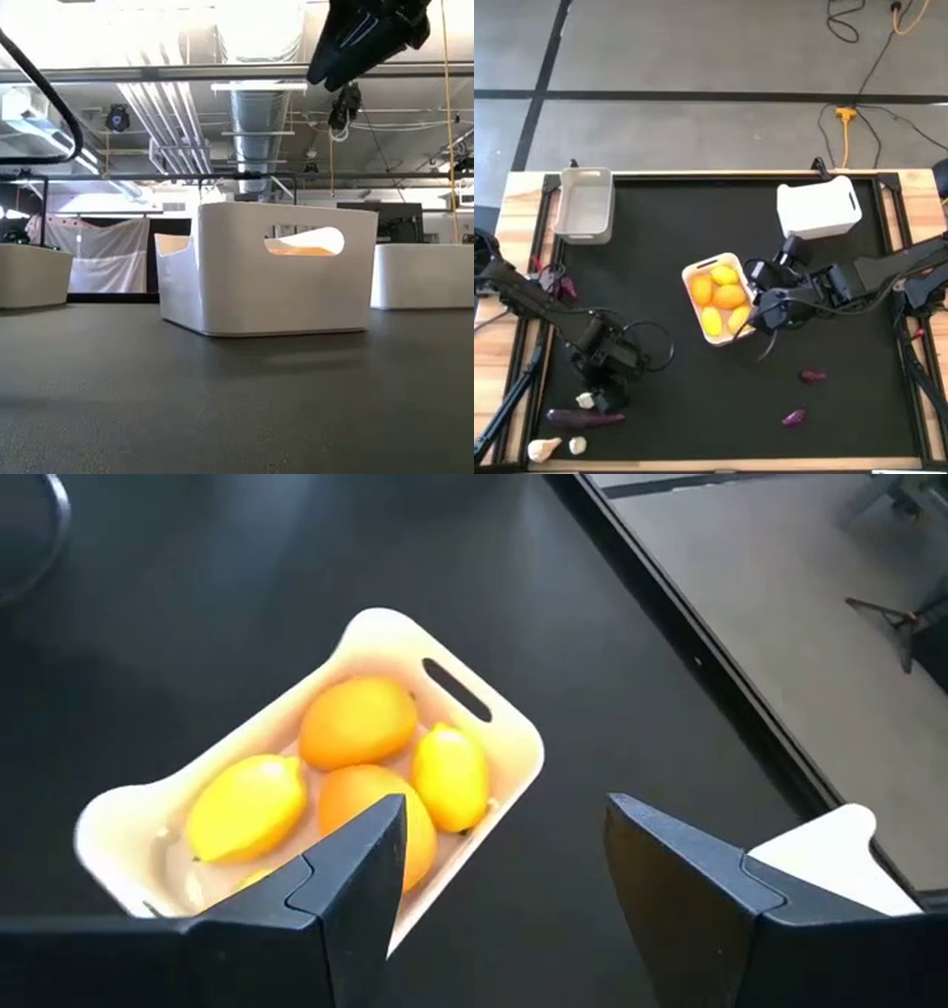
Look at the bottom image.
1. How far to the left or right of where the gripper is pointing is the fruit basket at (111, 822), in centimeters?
left by 17.2
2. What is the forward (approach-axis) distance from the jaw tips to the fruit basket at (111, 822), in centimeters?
8.9
